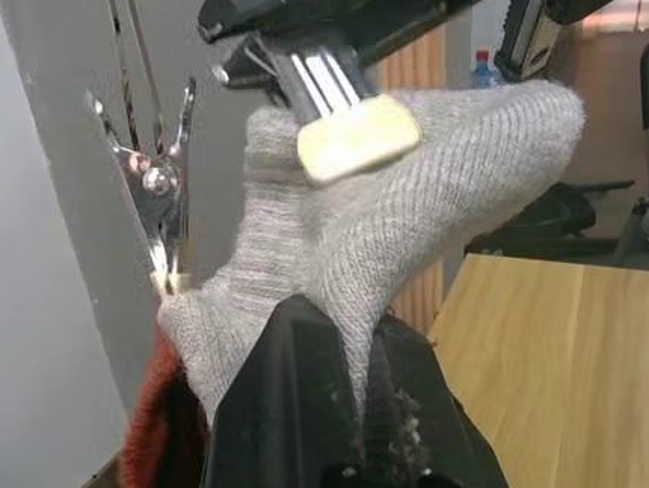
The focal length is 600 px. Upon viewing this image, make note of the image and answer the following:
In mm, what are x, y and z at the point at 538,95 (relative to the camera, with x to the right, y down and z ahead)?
(30, -21, 87)

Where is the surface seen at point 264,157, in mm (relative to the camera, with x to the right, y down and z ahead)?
(-12, -17, 120)

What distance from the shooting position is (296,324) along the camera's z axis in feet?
0.244

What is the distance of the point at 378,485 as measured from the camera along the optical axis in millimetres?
63

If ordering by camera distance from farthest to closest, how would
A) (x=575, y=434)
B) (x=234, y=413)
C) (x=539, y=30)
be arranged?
(x=575, y=434), (x=539, y=30), (x=234, y=413)

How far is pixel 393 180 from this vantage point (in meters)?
0.088

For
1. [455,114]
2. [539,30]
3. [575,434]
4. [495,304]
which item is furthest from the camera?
[495,304]

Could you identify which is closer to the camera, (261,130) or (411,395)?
(411,395)

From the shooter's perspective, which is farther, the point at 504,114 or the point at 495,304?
the point at 495,304

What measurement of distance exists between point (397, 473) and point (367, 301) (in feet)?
0.077

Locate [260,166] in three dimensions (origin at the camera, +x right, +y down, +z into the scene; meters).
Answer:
(-0.013, -0.015, 0.121)

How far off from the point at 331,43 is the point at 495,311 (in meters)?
0.428

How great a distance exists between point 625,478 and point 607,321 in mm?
161

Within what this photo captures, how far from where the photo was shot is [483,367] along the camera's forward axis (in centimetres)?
44.9

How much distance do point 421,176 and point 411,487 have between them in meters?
0.042

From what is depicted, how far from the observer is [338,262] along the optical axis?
84 millimetres

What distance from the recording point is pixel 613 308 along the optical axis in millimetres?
472

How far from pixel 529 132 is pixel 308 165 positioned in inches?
1.54

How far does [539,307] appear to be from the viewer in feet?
1.644

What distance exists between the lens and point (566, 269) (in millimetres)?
541

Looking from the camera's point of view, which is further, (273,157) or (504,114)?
(273,157)

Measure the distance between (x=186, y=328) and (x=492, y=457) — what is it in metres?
0.063

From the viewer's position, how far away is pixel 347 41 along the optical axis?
0.403ft
